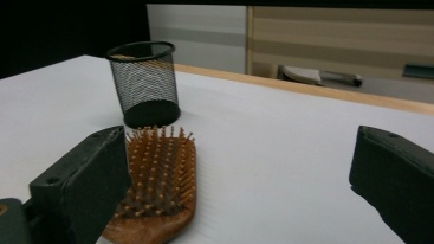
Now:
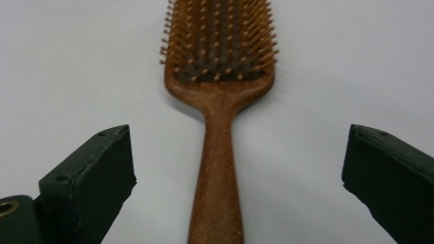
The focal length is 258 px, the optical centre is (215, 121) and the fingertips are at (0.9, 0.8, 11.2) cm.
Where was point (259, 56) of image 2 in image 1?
[179, 193]
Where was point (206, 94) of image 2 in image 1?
[129, 229]
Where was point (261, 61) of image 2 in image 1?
[182, 197]
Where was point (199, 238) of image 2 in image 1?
out of view
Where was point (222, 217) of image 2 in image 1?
out of view
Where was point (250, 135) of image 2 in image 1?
out of view
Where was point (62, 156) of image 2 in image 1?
out of view
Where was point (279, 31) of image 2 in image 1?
[206, 171]
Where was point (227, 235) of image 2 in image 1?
out of view
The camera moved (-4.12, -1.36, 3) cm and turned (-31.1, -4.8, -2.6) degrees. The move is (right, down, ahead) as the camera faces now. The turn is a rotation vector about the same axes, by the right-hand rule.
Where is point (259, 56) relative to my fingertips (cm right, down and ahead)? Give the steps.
Same point in image 1: (179, 193)
Lens distortion: small
Corrected for the turn = (179, 193) rotated by (31.1, 4.8, 2.6) degrees = (201, 48)
Disparity in x = 201 - 259 = -58 px
Pixels from centre = 201 - 215 = -14 px
Depth = (focal length * move right - pixels from centre * move ahead) / disparity = (258 * (-4.12) - (-14) * 3) / (-58) = (-1062.96 - (-42)) / (-58) = -1020.96 / (-58) = 17.6 cm
Right of the camera = (x - centre x) * depth / focal length = (259 - 215) * 17.6 / 258 = 3.0 cm
Down from the camera = (y - centre y) * depth / focal length = (56 - 121) * 17.6 / 258 = -4.4 cm
From the fingertips = (right, down, depth) - fingertips = (3.0, -4.4, 17.6) - (0.9, 0.8, 11.2) = (2.1, -5.2, 6.4) cm
Between the fingers? no
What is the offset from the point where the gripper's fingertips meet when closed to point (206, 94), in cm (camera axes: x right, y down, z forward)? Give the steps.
Same point in image 1: (129, 229)
Lens distortion: small
Corrected for the turn = (129, 229) rotated by (31.1, 4.8, 2.6) degrees = (156, 79)
Disparity in x = 156 - 206 = -50 px
Pixels from centre = 156 - 215 = -59 px
Depth = (focal length * move right - pixels from centre * move ahead) / disparity = (258 * (-4.12) - (-59) * 3) / (-50) = (-1062.96 - (-177)) / (-50) = -885.96 / (-50) = 17.7 cm
Right of the camera = (x - centre x) * depth / focal length = (206 - 215) * 17.7 / 258 = -0.6 cm
Down from the camera = (y - centre y) * depth / focal length = (94 - 121) * 17.7 / 258 = -1.9 cm
From the fingertips = (right, down, depth) - fingertips = (-0.6, -1.9, 17.7) - (0.9, 0.8, 11.2) = (-1.5, -2.7, 6.5) cm
Between the fingers? no
